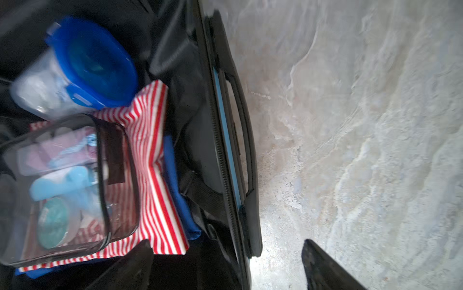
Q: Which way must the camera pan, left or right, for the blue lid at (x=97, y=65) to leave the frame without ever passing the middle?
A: Right.
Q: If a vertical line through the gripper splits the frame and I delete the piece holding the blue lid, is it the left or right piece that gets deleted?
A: Left.
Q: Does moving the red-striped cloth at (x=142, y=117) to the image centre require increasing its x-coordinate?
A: Yes.
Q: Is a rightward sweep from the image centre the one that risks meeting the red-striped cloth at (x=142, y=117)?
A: No.
